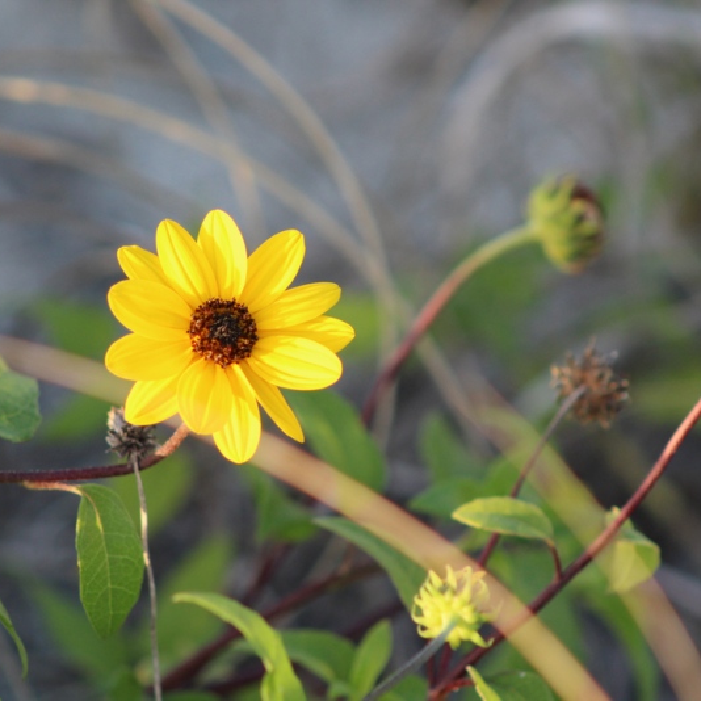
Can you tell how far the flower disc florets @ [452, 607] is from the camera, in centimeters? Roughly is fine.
32

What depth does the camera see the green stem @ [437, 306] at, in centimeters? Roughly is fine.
45

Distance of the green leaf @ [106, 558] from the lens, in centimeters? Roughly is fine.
34

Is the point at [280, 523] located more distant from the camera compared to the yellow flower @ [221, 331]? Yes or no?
yes

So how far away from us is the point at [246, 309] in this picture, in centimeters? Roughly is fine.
35

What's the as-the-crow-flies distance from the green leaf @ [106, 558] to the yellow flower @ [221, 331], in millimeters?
60

